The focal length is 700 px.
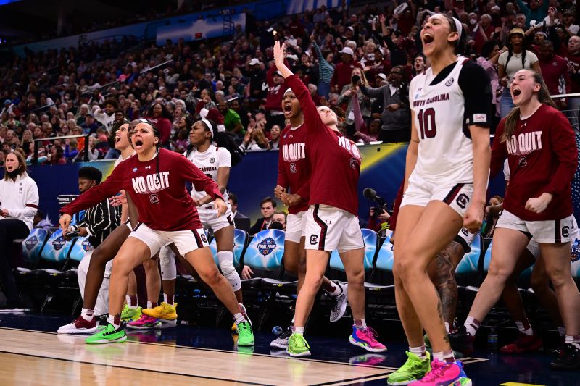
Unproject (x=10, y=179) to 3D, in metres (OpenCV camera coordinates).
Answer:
(-3.55, -0.18, 8.90)

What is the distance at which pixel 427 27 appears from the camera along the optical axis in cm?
388

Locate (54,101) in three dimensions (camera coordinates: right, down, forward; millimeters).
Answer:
(-7202, -2796, 21438)

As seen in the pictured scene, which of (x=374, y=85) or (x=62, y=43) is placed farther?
(x=62, y=43)

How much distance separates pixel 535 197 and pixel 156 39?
70.0ft

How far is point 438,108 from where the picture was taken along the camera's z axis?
12.5 feet

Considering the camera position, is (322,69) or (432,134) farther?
(322,69)

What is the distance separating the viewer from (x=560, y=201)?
16.3 feet

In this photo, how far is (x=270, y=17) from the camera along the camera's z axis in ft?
73.0

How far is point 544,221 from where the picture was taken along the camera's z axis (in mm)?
4949

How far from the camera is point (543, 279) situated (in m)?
5.29

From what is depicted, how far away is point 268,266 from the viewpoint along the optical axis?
24.2ft

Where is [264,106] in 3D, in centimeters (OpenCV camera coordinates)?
(-47, -156, 1267)

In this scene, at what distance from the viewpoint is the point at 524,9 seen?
37.8ft

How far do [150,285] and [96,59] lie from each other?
782 inches

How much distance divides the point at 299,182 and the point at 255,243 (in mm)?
1870

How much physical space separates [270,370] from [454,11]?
998cm

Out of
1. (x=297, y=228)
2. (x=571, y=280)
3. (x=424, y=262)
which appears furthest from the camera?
(x=297, y=228)

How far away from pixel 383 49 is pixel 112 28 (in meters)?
16.5

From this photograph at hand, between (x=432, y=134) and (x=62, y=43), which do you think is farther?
(x=62, y=43)

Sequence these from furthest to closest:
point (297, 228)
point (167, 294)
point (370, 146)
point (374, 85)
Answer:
1. point (374, 85)
2. point (370, 146)
3. point (167, 294)
4. point (297, 228)

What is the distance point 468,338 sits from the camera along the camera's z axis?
16.4ft

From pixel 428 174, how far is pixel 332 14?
14.9 meters
